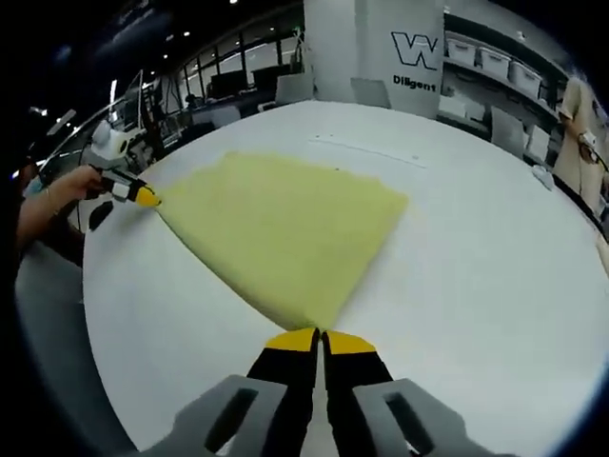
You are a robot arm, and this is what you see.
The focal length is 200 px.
more distant: point x=316, y=302 or point x=201, y=129 - point x=201, y=129
point x=284, y=218 distance from viewpoint - 216 millimeters
true distance point x=411, y=79 to point x=316, y=302 - 2668 millimeters
